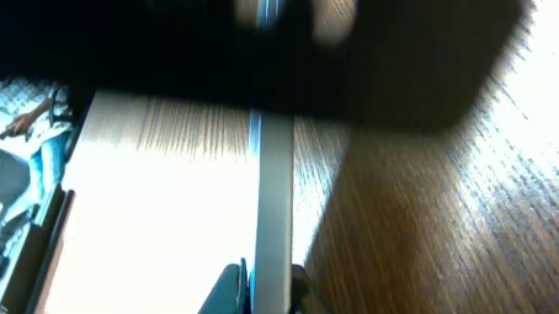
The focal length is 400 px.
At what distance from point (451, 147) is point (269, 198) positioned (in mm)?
66

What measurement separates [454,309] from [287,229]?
0.170ft

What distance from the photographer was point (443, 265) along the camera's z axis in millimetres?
107

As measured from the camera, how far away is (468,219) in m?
0.108

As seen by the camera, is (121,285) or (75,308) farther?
(75,308)

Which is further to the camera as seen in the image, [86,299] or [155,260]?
[86,299]

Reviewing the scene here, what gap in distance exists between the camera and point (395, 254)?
11.8 cm

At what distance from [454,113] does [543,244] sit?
4.6cm

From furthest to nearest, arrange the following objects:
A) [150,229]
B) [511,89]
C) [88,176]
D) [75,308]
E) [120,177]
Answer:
[88,176], [120,177], [75,308], [150,229], [511,89]

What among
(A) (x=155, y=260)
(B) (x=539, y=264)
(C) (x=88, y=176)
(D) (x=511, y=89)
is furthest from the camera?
(C) (x=88, y=176)

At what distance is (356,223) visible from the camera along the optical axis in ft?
0.437

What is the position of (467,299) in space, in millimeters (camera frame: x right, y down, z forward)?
(46, 35, 100)

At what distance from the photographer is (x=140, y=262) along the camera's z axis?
8.89 inches

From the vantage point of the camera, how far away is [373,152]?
0.142 m

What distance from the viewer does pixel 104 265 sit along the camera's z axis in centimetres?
26.0

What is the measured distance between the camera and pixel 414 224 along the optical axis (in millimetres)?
118

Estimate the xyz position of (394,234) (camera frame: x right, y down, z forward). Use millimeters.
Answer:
(34, 23, 121)

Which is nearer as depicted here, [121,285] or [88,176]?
[121,285]

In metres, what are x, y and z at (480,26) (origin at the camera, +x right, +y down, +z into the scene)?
(0.067, -0.044, 0.132)

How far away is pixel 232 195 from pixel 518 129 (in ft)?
0.405

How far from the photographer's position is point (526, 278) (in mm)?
93

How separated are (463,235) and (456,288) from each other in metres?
0.014
